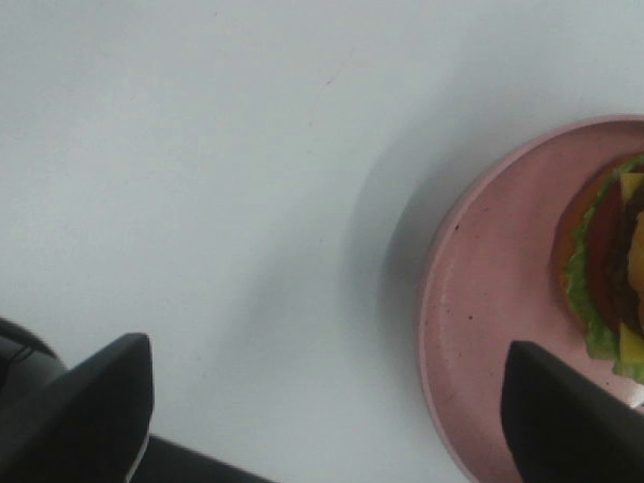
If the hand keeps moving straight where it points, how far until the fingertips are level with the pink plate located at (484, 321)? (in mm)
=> 125 mm
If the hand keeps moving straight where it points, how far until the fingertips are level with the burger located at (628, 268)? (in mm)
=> 110 mm
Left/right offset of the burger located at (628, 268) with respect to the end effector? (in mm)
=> right: 130 mm
